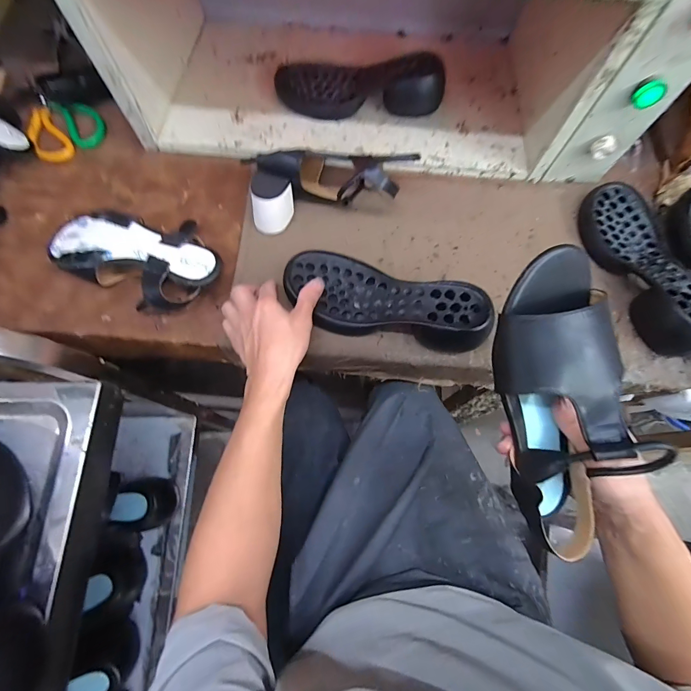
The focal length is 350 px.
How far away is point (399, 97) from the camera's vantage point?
53.2 cm

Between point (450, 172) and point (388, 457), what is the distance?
16.65 inches

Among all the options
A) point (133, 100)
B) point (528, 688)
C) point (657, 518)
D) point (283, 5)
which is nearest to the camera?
point (528, 688)

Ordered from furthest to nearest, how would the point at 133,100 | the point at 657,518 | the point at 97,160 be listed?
the point at 97,160
the point at 133,100
the point at 657,518

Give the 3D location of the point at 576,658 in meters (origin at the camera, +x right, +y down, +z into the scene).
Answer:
(0.173, 0.235, 0.260)

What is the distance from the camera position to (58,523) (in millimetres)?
332

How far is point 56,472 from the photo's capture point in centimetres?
34.5

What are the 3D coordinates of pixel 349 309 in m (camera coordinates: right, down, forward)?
(0.005, -0.044, 0.429)

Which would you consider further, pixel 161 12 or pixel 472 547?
pixel 161 12

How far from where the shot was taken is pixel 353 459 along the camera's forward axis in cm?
46.3

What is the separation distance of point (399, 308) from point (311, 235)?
17.4 cm

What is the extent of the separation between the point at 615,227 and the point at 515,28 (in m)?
0.398

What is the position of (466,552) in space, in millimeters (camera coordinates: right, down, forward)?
(147, 252, 424)

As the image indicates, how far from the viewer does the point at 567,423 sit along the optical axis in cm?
28.0

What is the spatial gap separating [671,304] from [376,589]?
483 millimetres

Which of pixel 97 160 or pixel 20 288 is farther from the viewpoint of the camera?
pixel 97 160

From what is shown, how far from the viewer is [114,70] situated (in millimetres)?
421

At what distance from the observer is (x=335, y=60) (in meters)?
0.590

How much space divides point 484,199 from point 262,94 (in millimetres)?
388

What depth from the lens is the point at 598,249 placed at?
18.70 inches

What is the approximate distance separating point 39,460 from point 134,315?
181mm

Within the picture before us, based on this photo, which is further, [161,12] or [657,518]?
[161,12]

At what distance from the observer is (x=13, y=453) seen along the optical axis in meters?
0.350
